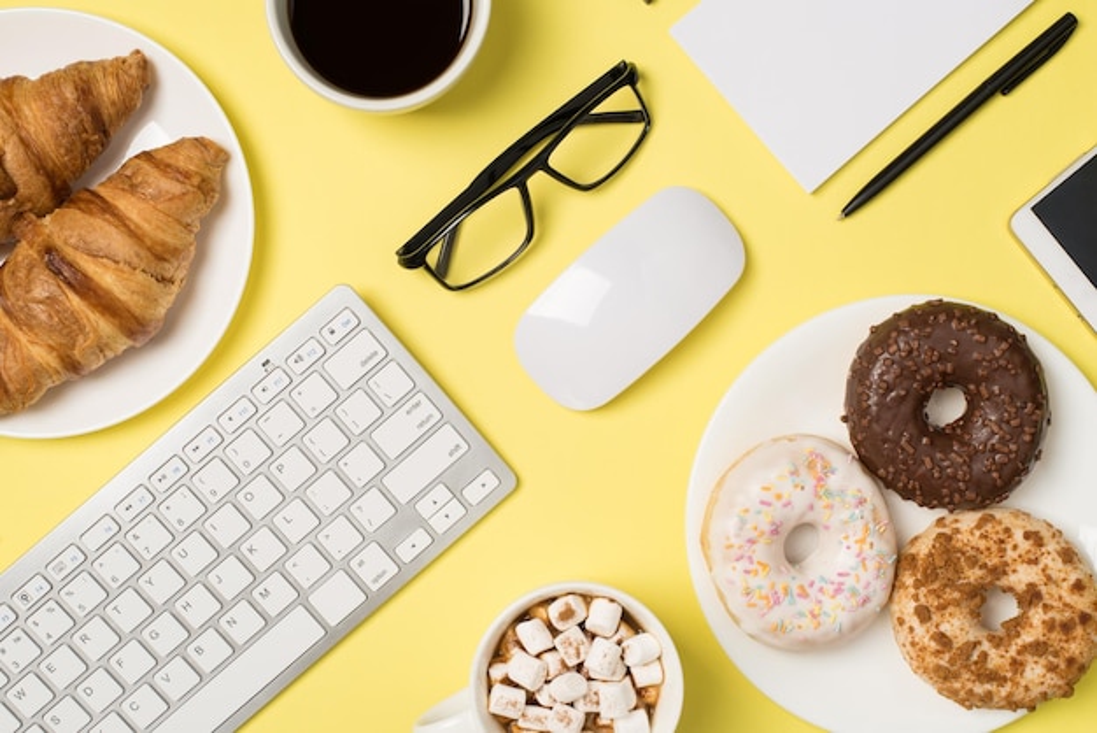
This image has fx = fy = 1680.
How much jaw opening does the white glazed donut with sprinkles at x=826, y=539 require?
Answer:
93 millimetres
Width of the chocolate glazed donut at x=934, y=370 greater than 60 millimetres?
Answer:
yes
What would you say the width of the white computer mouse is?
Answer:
58 millimetres
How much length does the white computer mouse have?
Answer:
113 millimetres
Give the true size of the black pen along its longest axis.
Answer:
138 millimetres
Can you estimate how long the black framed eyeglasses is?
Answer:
128 millimetres
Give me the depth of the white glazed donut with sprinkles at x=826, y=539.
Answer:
751 millimetres
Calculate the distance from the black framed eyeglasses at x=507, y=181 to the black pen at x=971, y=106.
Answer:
214 millimetres
